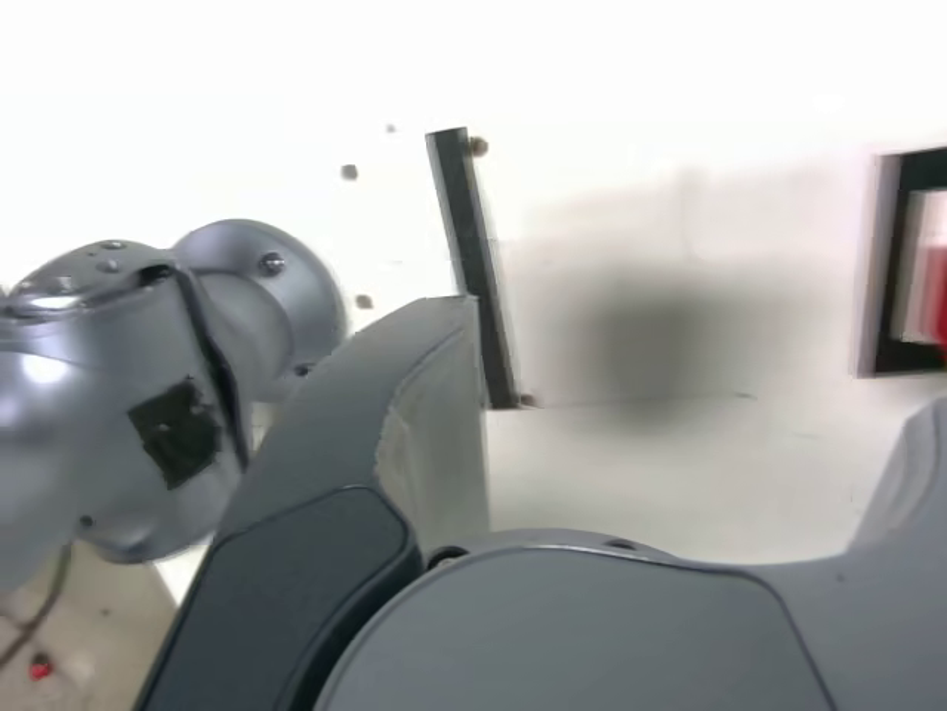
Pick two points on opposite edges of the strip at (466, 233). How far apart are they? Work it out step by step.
Physical span ≈ 14.8 cm
Edges: (445, 131), (503, 408)
Span in the image = √((503 - 445)² + (408 - 131)²) = 283 px
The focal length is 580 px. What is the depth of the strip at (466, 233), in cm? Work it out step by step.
Distance from the camera = focal length · physical span / span in the image = 580 · 14.8 / 283 = 30.3 cm
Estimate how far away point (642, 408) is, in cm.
31.2
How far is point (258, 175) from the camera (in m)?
0.288
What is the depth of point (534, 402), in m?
0.321
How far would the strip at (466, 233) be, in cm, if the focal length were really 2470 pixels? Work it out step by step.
Distance from the camera = focal length · physical span / span in the image = 2470 · 14.8 / 283 = 129.2 cm
